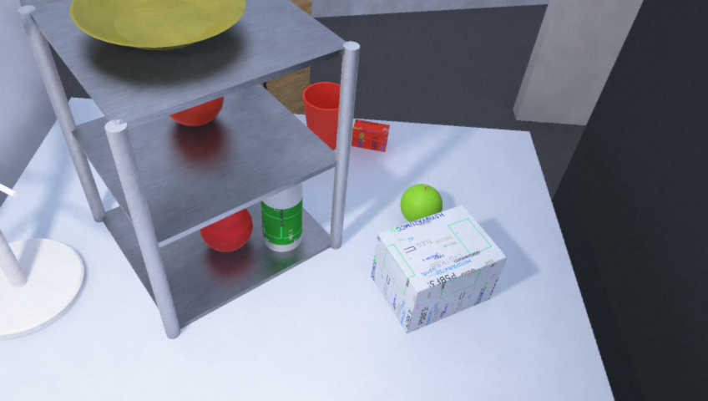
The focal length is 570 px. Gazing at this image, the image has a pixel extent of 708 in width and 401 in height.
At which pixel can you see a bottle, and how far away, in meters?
(283,219), 0.779 meters

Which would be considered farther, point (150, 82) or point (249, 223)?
point (249, 223)

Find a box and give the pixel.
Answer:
(436,266)

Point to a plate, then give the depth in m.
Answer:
(155, 21), 0.615 m

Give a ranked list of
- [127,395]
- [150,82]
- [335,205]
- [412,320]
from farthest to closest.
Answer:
[335,205]
[412,320]
[127,395]
[150,82]

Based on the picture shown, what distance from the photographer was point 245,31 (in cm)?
62.3

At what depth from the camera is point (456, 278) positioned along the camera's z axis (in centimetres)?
71.2

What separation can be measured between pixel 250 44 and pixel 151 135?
0.219m

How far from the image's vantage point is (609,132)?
1.002 m

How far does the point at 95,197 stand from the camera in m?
0.818

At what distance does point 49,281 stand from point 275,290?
29.8cm

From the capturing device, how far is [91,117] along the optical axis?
1023 millimetres

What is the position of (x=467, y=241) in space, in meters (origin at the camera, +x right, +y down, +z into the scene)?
(0.150, 0.055, 0.752)

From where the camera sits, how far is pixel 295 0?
1.867 meters

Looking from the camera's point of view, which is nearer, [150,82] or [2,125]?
[150,82]

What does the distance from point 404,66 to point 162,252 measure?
2.207 metres

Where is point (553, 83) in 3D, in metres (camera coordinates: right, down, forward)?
(0.852, -0.502, 2.423)

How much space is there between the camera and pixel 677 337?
76.9 centimetres

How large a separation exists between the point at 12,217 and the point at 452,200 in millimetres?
681

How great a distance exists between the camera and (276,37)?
619mm
